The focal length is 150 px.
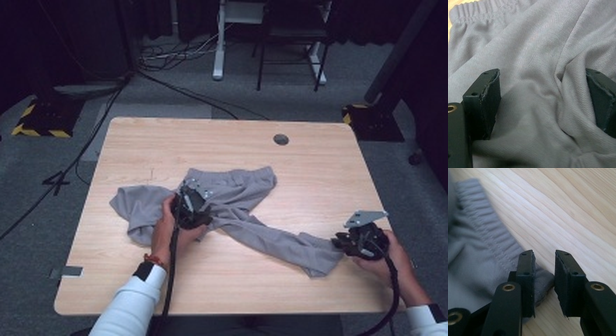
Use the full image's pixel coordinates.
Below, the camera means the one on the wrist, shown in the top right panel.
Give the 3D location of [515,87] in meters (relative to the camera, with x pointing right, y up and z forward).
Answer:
(-0.011, -0.003, 0.103)

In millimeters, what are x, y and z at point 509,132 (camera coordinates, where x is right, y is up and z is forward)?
(-13, -27, 85)

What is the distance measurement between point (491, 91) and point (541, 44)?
57 millimetres

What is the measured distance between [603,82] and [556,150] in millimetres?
45

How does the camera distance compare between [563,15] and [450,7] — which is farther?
[450,7]

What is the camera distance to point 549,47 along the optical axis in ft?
0.385

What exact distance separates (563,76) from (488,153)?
2.57 inches

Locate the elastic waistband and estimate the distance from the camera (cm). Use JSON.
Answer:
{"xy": [483, 9], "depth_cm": 16.2}

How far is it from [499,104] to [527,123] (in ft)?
0.077

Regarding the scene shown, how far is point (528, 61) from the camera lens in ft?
0.368

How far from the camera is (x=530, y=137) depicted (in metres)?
0.082

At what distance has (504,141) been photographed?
0.265ft

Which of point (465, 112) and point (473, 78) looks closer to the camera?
point (465, 112)

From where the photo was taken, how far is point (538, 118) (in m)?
0.089

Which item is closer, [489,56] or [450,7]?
[489,56]

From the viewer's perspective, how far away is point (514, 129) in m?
0.086

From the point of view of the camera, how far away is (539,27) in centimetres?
13.0

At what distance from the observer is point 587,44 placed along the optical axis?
0.115 metres
